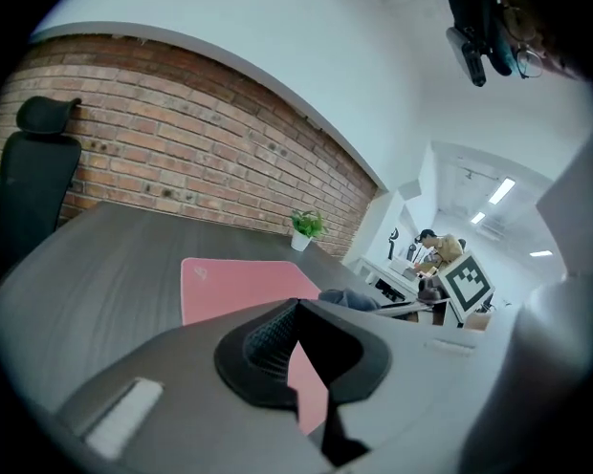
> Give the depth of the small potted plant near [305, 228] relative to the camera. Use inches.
28.6
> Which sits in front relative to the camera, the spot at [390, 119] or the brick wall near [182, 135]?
brick wall near [182, 135]
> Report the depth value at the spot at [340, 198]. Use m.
1.054
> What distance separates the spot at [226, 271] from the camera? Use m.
0.375
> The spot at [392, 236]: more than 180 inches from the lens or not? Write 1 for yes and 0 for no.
0
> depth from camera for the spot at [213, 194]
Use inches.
23.1
